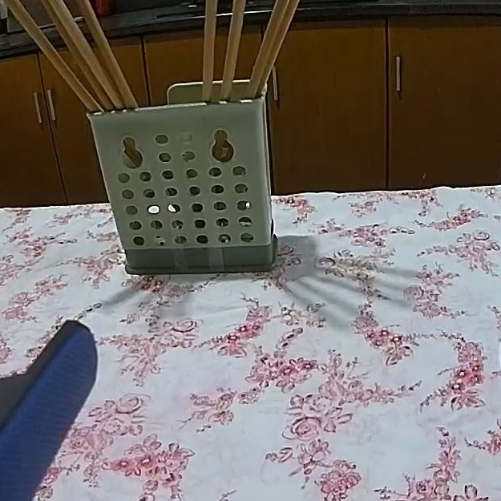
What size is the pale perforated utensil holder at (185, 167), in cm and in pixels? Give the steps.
True size ≈ 15.7 cm
Edge pixels: (175, 84), (190, 272)
Size in pixels = √((190 - 175)² + (272 - 84)²) = 189 px
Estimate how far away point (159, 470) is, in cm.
22.5
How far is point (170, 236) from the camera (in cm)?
39.1
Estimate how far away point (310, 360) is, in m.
0.304
